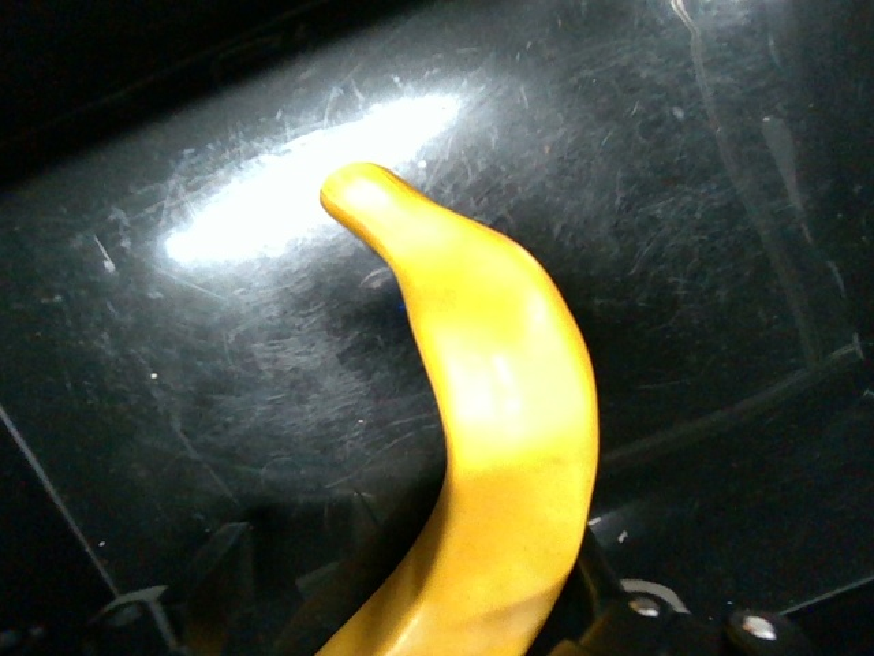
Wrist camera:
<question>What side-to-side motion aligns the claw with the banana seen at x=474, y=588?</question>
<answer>Right by 1.8 cm.</answer>
